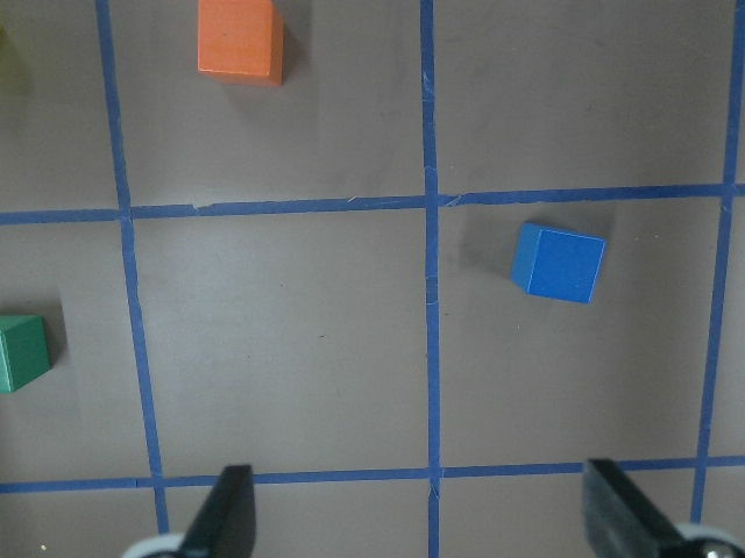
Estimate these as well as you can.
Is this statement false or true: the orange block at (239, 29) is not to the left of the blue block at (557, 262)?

false

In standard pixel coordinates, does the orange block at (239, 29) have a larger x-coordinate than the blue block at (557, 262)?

no

